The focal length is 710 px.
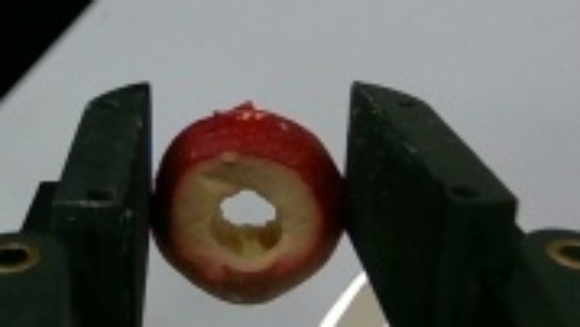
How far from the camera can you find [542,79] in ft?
0.903

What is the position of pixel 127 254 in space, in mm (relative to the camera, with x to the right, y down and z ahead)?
(-17, 9, 73)

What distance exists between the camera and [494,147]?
26.7 cm

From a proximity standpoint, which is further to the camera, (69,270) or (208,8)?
(208,8)

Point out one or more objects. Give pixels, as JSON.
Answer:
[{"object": "cored red fruit ring", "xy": [244, 202]}]

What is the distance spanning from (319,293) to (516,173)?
80 millimetres

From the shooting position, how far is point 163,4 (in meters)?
0.450

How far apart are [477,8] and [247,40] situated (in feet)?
0.405

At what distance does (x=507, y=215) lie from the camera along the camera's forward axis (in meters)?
0.074

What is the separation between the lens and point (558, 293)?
6.7cm

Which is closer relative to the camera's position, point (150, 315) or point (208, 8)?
point (150, 315)

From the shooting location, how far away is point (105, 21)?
47.9 centimetres

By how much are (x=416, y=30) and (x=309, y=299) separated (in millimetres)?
134

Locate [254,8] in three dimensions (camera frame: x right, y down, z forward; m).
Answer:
(-0.021, -0.089, 0.396)

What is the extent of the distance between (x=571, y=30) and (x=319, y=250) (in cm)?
22.4

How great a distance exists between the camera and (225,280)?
0.090 metres

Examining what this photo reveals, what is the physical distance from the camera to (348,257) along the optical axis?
0.267 metres

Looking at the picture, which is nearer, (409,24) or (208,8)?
(409,24)
